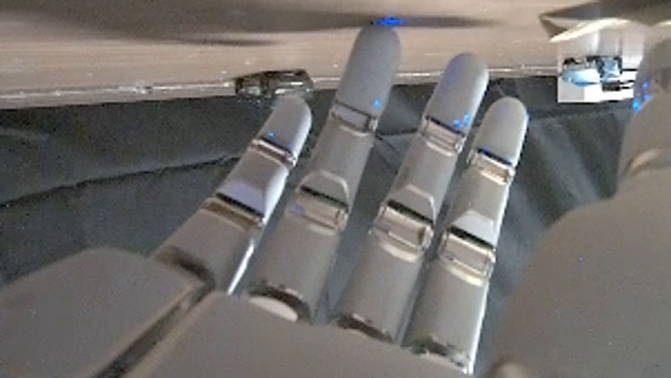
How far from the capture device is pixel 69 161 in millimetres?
670

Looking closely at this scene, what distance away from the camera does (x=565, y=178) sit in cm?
91.5

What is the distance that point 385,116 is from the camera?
801 mm

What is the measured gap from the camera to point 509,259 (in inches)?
35.00

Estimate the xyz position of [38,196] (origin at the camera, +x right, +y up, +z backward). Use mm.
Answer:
(-357, -11, -664)

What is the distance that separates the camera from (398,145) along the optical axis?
0.813 metres

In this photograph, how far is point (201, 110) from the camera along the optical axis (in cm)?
71.1

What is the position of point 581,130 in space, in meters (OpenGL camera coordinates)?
(0.485, 0.107, -0.917)

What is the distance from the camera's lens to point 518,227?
89.0cm

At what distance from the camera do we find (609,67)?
0.389 m

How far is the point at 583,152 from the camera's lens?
923mm
